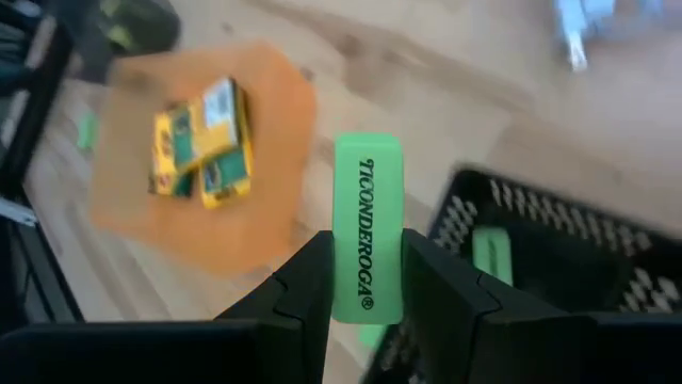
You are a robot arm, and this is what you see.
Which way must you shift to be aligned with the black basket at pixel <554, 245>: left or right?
right
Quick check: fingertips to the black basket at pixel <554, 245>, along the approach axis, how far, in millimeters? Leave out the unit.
88
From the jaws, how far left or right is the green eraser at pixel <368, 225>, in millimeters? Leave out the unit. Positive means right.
-2
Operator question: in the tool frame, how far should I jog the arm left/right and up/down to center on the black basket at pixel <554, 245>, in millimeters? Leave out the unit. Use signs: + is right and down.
120, 49
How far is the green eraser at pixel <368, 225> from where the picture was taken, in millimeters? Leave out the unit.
102
